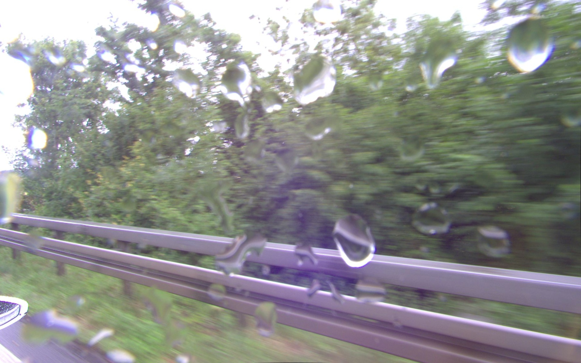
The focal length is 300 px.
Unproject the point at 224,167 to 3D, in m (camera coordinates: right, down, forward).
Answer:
(-1.39, -0.40, 6.23)

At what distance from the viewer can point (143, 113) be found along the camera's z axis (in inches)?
308

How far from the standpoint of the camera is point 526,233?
3.65m

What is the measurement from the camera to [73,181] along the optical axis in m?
8.61

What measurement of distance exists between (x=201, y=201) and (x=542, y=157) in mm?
5243

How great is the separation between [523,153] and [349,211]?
2361 millimetres

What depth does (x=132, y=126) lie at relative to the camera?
32.3 ft

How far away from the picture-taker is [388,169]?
5.13 metres

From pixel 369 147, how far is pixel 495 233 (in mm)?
2164

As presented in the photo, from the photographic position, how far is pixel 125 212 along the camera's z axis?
7.25 m

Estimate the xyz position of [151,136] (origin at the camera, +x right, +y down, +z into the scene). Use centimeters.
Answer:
(-407, -142, 866)

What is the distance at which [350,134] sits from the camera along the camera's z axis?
5.09 meters

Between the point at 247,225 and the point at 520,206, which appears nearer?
the point at 520,206

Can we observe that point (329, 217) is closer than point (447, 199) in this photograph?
Yes

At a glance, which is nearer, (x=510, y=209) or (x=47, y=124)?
(x=510, y=209)

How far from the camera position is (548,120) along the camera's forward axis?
3552 mm

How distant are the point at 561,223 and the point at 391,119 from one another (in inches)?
119

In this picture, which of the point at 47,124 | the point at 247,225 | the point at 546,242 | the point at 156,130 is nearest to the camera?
the point at 546,242

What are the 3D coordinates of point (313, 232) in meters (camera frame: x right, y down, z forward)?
(0.34, 0.67, 4.53)

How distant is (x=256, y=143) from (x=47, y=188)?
8674 mm

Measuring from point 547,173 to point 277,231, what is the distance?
404 cm

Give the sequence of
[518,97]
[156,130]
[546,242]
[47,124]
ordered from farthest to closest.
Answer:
1. [47,124]
2. [156,130]
3. [518,97]
4. [546,242]

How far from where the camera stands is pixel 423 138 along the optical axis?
543 centimetres
